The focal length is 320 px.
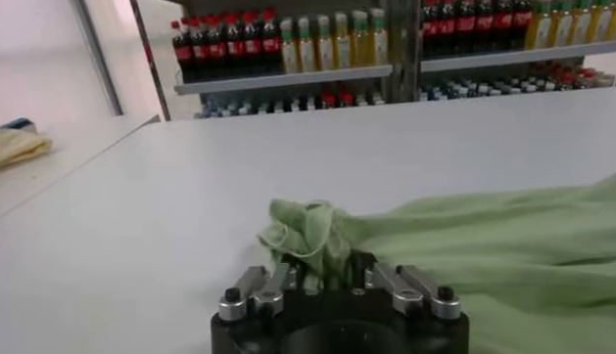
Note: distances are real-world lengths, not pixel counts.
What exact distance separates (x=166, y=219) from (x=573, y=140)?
0.447 metres

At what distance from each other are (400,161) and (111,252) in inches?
11.48

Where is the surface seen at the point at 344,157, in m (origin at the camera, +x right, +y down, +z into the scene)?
(0.042, -0.022, 0.380)

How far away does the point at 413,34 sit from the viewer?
1147 millimetres

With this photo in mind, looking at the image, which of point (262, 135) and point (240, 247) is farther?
point (262, 135)

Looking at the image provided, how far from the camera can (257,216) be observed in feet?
0.947

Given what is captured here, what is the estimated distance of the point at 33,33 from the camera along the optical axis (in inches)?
72.56

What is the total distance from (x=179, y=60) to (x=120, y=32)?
92.1cm

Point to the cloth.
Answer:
[307, 234]

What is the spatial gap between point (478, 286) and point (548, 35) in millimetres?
1437

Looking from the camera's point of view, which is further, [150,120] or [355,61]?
[355,61]

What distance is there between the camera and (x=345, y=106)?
54.09 inches

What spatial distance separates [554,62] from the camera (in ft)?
4.954

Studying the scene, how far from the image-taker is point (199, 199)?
0.324 metres

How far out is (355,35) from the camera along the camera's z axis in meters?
1.262

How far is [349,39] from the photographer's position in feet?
4.133

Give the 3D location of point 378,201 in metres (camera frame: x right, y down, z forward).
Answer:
(0.064, 0.023, 0.292)

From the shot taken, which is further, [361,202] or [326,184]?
[326,184]
